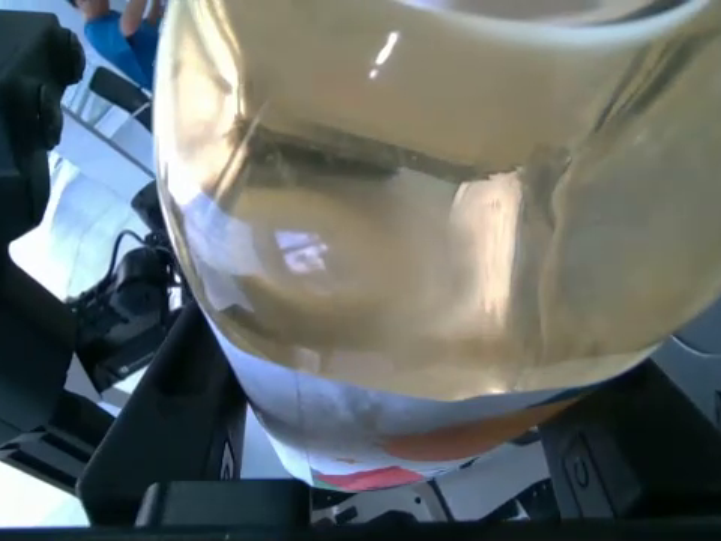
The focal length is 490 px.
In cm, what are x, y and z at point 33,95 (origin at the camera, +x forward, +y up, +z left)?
(12.8, 4.8, 8.9)

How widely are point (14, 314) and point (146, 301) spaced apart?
31.0cm

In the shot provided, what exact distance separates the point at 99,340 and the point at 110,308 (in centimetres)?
3.6

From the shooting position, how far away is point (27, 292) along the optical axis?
0.542 feet

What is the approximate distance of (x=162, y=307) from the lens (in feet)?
1.505

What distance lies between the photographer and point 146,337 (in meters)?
0.469

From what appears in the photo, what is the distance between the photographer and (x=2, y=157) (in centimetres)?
12.3

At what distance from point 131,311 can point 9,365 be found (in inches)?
12.27

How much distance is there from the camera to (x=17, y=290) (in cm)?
16.0

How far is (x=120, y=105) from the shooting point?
5.916 feet

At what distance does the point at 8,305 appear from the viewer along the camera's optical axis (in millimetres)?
155

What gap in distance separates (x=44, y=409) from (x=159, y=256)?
28.9 centimetres

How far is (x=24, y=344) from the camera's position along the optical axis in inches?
6.42

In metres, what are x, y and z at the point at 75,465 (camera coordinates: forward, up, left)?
(0.202, -0.083, 0.121)

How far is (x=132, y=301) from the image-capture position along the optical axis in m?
0.452

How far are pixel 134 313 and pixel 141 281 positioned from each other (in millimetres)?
34

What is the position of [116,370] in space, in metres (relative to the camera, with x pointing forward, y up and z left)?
(0.477, -0.100, 0.244)
